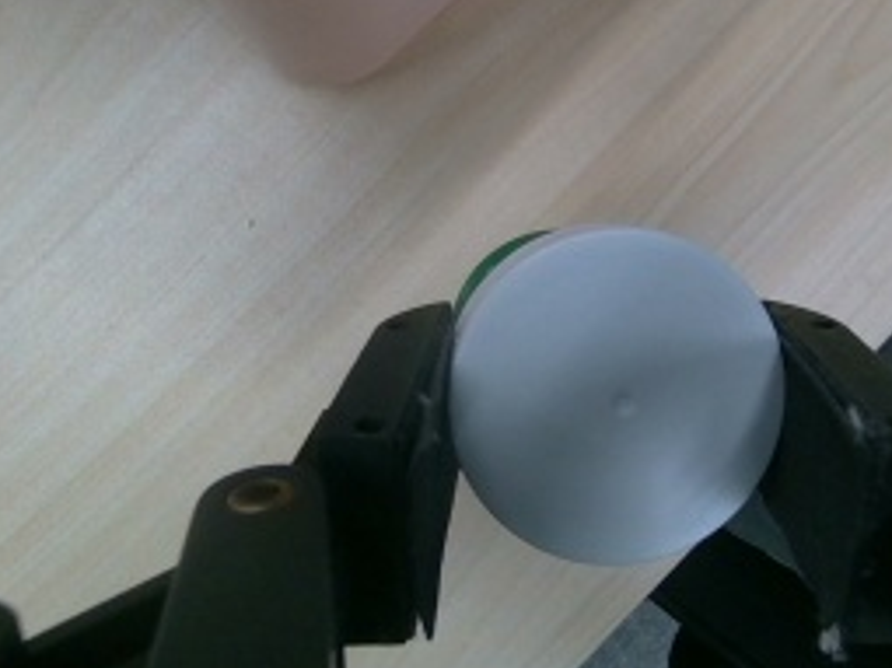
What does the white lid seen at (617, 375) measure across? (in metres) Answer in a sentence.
A grasp on the white lid seen at (617, 375) requires a jaw opening of about 0.039m.
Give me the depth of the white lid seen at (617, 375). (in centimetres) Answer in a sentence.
In camera coordinates, the white lid seen at (617, 375) has a depth of 8.9cm.
